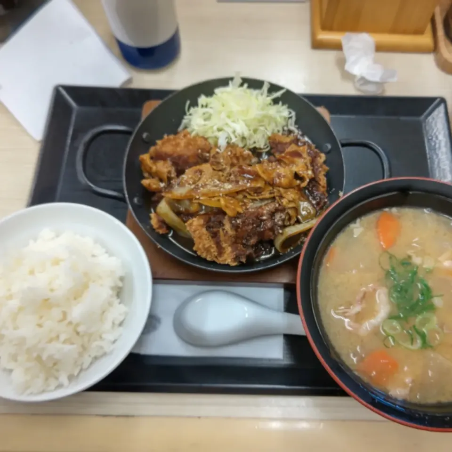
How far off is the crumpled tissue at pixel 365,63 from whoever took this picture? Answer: 24.2 in
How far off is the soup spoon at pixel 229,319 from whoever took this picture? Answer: 20.0 in
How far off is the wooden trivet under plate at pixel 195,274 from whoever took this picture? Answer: 21.1 in
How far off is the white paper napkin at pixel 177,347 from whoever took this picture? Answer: 20.3 in
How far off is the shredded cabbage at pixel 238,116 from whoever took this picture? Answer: 23.0 in
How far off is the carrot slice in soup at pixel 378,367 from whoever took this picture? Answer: 18.1 in
